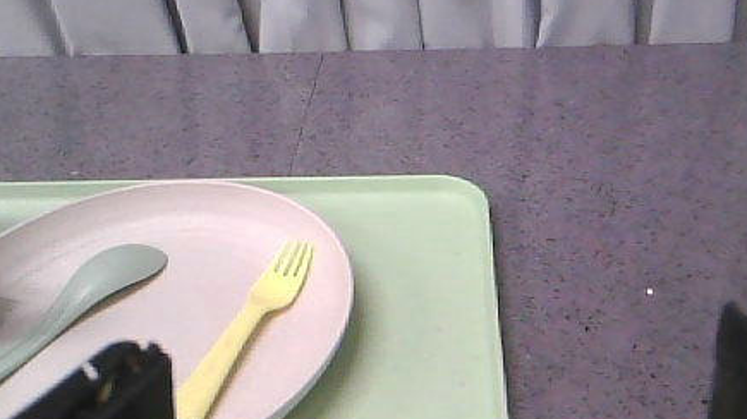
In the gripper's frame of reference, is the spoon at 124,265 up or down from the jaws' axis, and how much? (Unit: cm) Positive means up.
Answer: -15.4
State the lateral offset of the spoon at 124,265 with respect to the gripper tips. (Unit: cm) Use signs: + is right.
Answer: -17.4
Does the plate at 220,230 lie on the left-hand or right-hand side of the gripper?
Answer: left
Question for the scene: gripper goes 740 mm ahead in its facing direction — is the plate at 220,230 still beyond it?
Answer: no
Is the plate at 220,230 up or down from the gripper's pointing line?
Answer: down
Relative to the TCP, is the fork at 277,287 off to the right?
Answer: no
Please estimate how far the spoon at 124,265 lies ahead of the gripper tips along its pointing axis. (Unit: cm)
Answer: 33.6
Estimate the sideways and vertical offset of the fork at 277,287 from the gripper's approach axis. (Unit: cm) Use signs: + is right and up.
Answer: (-8.5, -16.1)
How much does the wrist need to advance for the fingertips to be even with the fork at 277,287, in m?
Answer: 0.323
